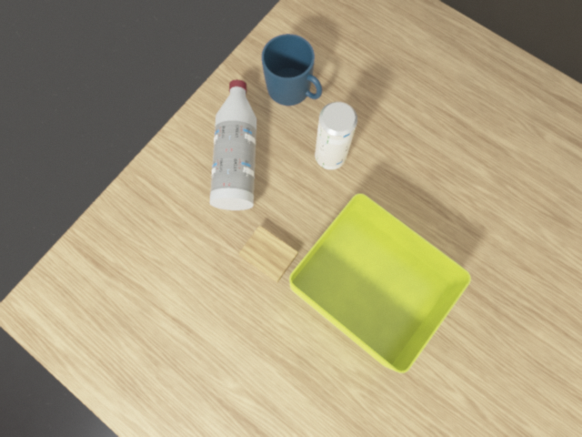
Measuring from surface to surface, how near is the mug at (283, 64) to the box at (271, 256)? 0.222 m
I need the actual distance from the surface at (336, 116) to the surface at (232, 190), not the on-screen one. 0.186 m
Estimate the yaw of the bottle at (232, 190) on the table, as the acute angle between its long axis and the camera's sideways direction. 89°
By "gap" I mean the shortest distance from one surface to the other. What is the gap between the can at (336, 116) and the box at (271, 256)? 0.143 m
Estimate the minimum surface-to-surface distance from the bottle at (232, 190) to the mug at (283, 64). 0.031 m
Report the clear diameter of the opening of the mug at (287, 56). 0.077 m
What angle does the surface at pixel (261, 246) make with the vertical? 90°
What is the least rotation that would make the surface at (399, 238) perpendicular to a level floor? 1°
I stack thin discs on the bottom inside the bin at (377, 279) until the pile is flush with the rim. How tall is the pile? 0.080 m
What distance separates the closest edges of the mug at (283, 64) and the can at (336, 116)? 0.064 m
